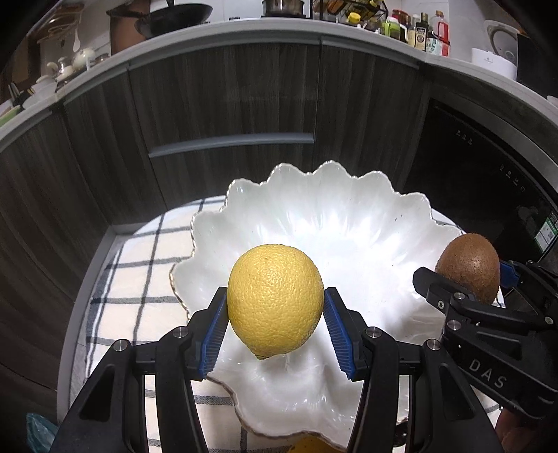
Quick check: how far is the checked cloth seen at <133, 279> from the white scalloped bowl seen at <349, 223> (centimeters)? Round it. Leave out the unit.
28

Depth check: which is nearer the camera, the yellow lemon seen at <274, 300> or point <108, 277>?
yellow lemon seen at <274, 300>

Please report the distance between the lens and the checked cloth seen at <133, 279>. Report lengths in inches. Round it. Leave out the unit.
9

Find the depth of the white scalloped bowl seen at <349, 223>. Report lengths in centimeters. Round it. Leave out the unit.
26

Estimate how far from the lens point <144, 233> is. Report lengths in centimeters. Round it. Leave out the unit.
27

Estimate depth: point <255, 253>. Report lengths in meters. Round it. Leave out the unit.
0.11

